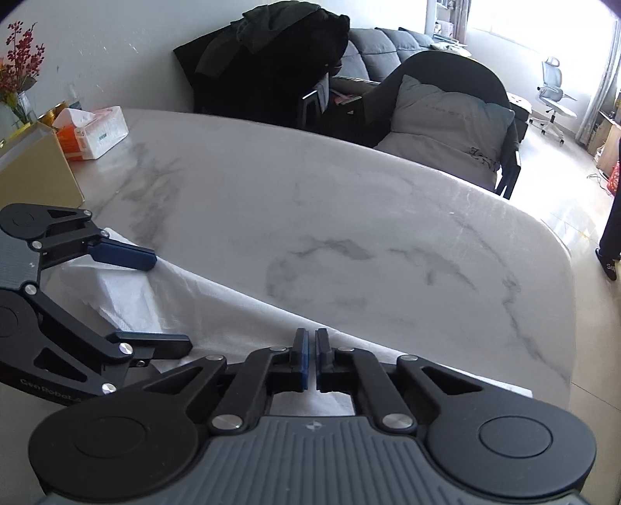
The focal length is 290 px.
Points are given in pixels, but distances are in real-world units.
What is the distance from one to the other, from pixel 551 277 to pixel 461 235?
0.332 feet

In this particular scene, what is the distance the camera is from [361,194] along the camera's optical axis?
0.893ft

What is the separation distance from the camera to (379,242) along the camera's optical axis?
0.23m

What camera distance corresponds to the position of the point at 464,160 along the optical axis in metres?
0.72

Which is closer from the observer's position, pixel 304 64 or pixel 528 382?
pixel 528 382

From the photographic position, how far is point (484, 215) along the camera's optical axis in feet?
0.83

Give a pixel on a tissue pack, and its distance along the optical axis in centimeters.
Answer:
[97, 132], 35.5 centimeters

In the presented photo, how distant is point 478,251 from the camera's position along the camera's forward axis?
0.727ft

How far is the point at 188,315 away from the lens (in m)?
0.18

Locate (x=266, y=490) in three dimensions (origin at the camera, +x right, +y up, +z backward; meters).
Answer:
(-0.008, -0.038, -0.038)

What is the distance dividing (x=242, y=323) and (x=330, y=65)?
38.27 inches

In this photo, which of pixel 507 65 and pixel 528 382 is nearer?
pixel 528 382

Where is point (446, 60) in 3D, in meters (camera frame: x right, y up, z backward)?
(0.418, 0.654, -0.662)

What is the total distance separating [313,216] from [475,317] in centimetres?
15.7

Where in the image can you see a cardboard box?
[39, 171]

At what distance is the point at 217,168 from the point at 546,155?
3281mm

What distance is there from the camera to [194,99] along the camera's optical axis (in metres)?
0.96

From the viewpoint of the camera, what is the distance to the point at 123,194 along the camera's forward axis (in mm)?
295

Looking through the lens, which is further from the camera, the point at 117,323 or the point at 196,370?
the point at 117,323
